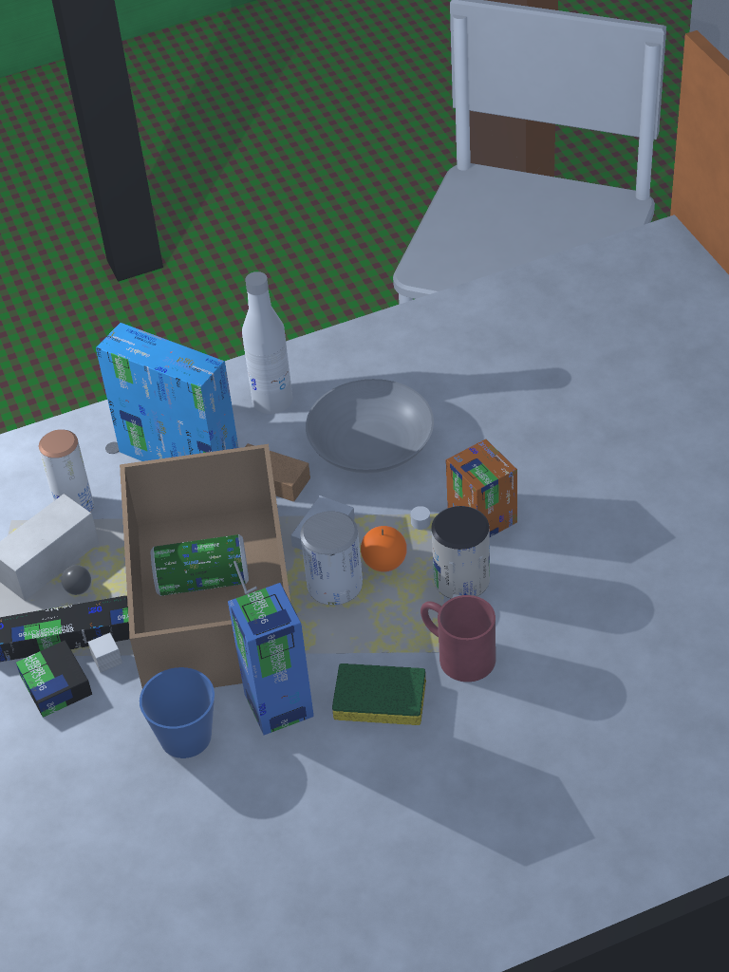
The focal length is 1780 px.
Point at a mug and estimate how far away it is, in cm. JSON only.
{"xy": [464, 636], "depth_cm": 228.7}
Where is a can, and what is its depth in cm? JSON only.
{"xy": [460, 551], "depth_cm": 226.1}
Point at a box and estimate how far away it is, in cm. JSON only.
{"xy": [271, 658], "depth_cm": 211.0}
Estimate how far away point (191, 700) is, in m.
2.212
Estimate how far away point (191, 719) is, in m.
2.226
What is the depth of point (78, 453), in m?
2.400
